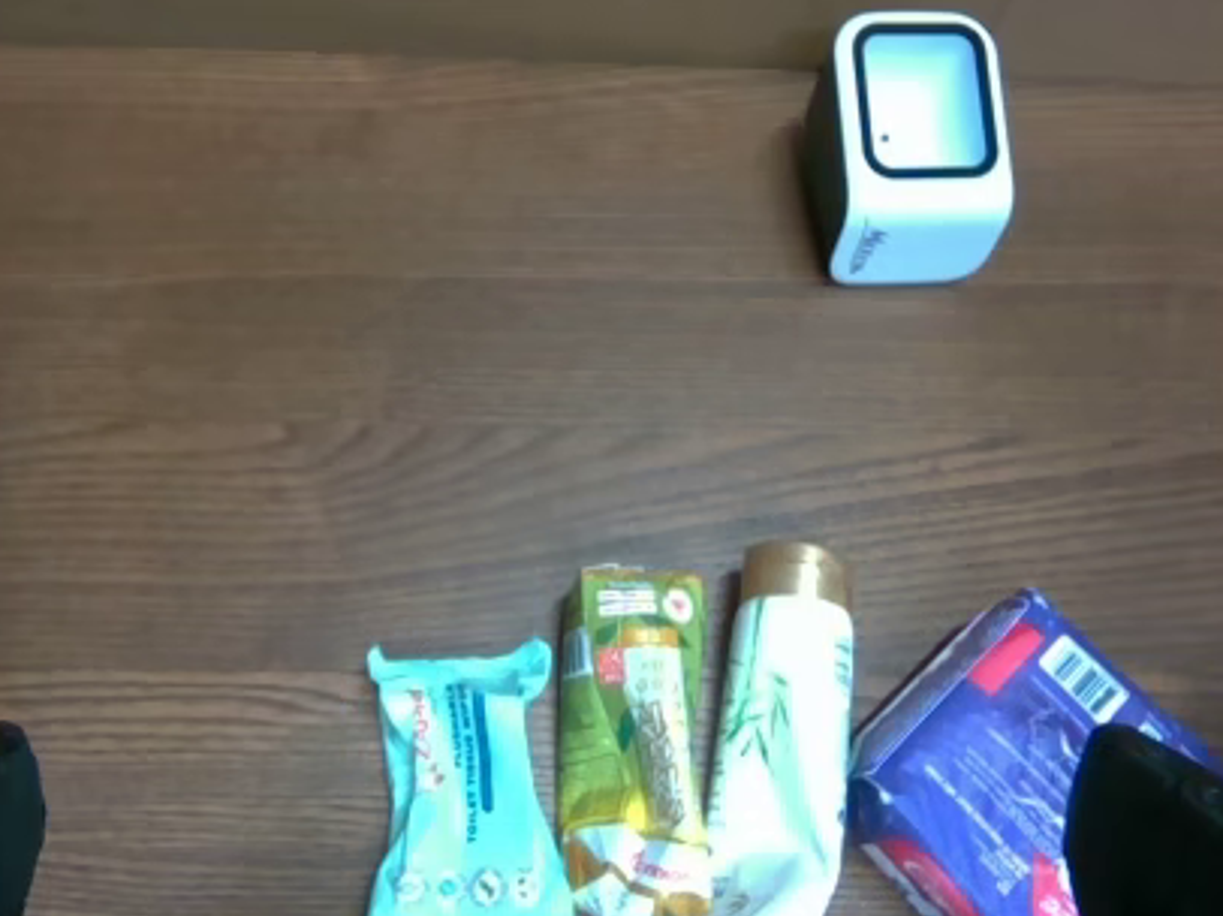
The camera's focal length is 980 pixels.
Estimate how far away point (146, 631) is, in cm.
42.9
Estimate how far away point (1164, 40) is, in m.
0.59
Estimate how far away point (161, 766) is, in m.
0.41
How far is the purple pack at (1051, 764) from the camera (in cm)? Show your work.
Real size ≈ 12.4 cm
Opposite edges: (918, 908), (1129, 680)
Apparent size = √((1129 − 918)² + (908 − 680)²) = 311 px
Depth = focal length × real size ÷ apparent size = 980 × 12.4 ÷ 311 = 39.1 cm
